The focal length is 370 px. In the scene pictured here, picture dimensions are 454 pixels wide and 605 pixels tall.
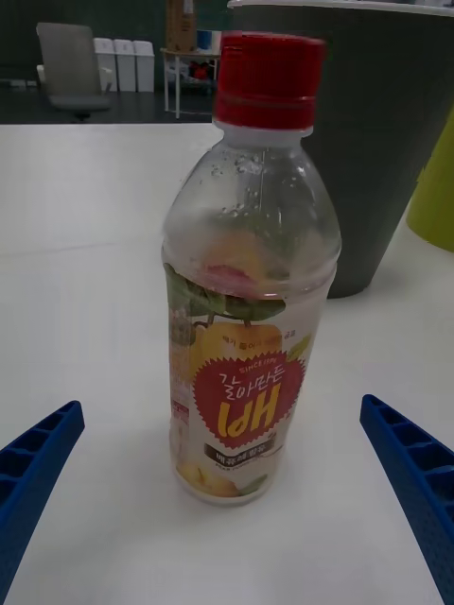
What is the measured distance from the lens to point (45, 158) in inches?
25.92

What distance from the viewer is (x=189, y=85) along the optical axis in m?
4.801

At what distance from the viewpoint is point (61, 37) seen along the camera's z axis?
3.058 meters

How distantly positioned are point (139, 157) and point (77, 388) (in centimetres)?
55.2

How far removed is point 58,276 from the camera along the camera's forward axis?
368mm

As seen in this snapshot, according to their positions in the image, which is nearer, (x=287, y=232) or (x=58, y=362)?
(x=287, y=232)

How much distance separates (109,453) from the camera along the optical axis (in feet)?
0.739

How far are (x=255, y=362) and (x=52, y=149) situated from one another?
28.66 inches

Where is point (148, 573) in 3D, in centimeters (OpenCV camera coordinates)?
(-3.8, 13.0, 17.8)

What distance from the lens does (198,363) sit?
0.149 metres

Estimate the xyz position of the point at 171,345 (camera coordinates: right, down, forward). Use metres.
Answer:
(-0.023, 0.018, 0.161)

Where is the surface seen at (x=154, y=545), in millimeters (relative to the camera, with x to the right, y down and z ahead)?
(-36, 123, 187)

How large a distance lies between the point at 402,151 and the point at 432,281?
18.8 centimetres

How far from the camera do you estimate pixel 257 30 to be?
0.260 metres

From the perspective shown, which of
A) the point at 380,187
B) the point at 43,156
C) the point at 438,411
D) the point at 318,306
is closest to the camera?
the point at 318,306

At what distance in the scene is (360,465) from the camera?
0.229 m

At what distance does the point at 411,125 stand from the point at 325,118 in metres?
0.063

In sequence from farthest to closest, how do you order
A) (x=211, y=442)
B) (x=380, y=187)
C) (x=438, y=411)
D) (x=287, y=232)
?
1. (x=380, y=187)
2. (x=438, y=411)
3. (x=211, y=442)
4. (x=287, y=232)

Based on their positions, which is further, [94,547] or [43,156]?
[43,156]

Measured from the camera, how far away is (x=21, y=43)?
410.2 centimetres

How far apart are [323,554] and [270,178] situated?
0.186m

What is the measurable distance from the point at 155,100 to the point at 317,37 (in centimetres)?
550.2

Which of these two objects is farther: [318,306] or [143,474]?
[143,474]
